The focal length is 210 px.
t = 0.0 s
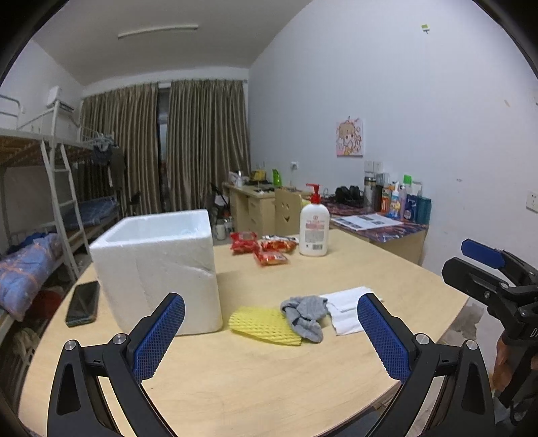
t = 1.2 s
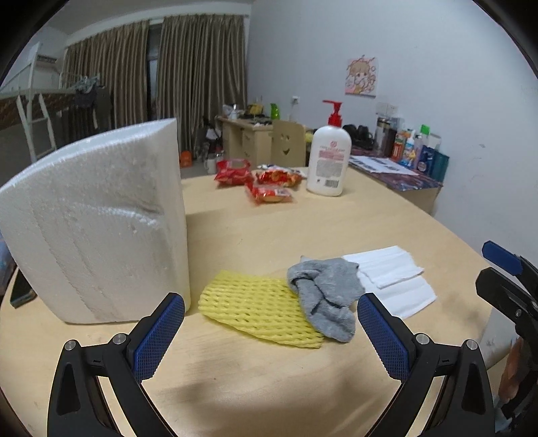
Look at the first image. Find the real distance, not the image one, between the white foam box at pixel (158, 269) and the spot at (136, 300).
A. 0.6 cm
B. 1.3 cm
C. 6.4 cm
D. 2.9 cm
C
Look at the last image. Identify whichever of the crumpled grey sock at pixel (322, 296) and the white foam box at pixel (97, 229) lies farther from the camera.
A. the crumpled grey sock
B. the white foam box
A
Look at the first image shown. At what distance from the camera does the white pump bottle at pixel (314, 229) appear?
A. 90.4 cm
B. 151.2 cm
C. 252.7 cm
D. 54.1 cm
D
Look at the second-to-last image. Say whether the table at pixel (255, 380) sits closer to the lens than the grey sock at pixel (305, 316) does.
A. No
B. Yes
B
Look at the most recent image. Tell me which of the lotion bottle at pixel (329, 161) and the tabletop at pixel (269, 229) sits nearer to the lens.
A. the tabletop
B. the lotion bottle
A
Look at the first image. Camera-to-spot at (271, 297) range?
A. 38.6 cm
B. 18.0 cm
A
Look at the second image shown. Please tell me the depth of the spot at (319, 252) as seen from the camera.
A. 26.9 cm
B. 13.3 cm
A
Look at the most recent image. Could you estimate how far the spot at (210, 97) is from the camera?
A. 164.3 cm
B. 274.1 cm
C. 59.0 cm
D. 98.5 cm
B
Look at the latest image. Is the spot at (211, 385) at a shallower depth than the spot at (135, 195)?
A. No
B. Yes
A
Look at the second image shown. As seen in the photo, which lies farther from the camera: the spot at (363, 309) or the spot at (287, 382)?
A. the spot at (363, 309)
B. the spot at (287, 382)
B
